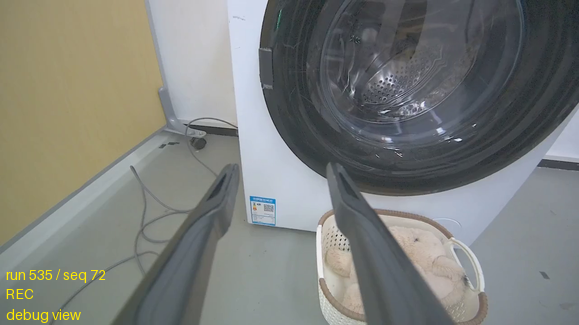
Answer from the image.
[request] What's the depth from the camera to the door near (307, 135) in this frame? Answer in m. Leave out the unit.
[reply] 0.418
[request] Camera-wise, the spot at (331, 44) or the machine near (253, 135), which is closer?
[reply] spot at (331, 44)
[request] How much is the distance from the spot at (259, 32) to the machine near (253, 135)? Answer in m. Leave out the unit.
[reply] 0.194
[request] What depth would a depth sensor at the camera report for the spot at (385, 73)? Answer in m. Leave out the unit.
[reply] 0.428
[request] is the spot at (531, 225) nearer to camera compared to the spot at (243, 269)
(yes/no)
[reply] no
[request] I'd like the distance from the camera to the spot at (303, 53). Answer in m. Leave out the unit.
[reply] 0.360
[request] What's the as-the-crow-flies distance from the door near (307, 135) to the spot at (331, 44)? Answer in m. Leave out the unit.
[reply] 0.161
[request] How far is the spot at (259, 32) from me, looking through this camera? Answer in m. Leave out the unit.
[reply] 0.353
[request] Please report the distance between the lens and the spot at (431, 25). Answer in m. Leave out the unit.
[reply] 0.366
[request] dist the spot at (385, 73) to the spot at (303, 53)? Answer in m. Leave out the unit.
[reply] 0.177
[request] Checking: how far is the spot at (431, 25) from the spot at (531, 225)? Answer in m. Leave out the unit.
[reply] 0.787
